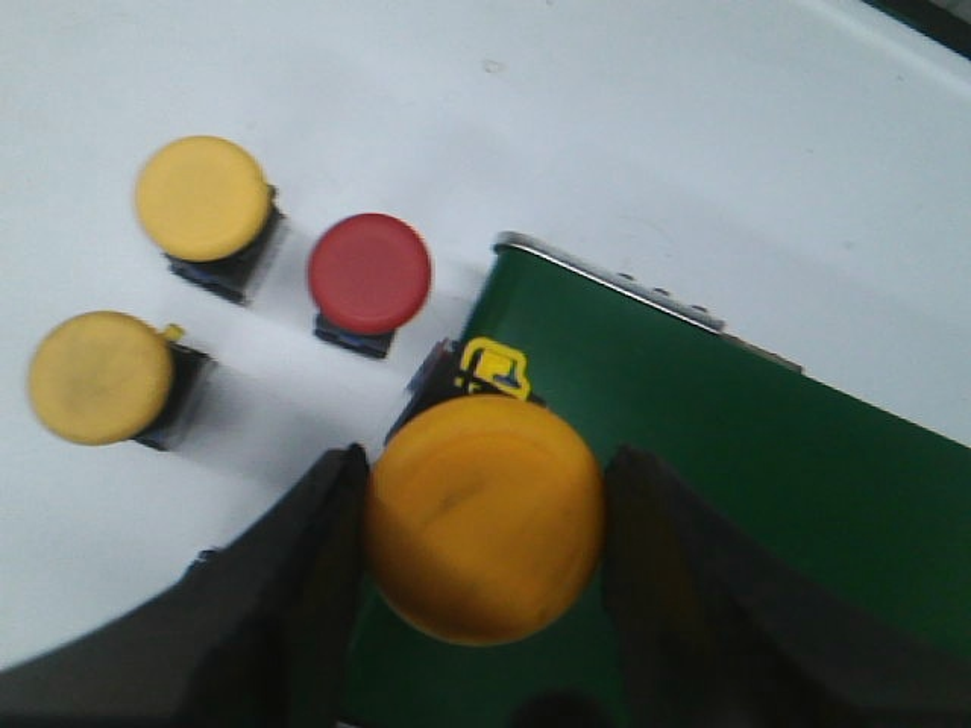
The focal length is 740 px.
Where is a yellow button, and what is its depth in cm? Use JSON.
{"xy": [99, 385], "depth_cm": 21.2}
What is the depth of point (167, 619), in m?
0.072
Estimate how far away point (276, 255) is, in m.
0.299
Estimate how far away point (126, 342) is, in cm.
21.5
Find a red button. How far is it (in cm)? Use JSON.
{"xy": [369, 269], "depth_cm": 22.9}
